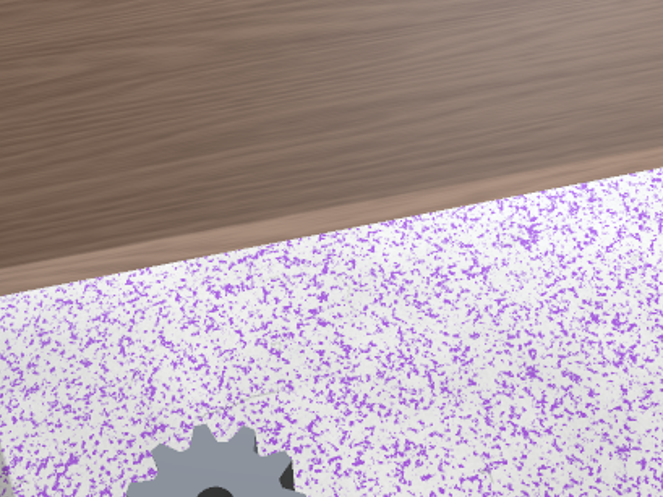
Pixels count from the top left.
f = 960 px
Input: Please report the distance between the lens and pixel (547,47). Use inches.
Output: 12.0
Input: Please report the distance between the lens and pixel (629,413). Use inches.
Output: 9.1
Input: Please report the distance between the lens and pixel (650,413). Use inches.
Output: 9.1
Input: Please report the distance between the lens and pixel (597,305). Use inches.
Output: 9.8
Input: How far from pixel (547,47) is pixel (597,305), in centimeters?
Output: 9.6
